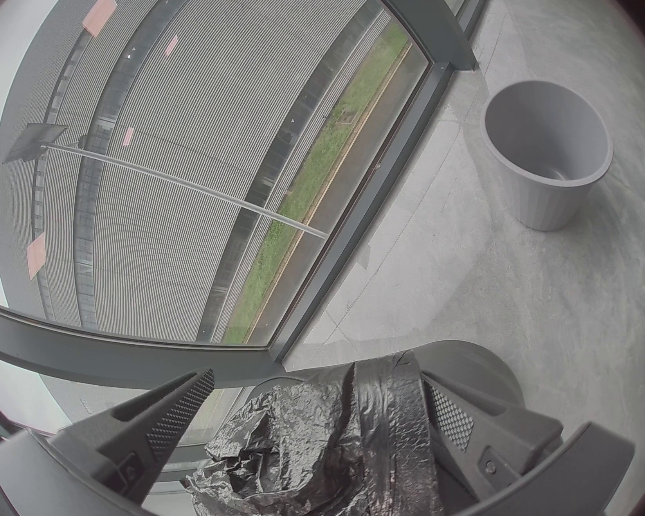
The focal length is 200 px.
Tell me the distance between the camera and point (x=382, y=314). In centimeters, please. 57.1
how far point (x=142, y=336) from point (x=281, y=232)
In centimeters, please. 60.3
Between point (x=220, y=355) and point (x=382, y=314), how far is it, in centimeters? 60.6
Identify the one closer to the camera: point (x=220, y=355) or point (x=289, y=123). point (x=289, y=123)
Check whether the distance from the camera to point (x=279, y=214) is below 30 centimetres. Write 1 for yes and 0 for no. 0
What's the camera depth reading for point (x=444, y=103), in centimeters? 55.0
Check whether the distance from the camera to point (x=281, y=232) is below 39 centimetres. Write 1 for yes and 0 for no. 0
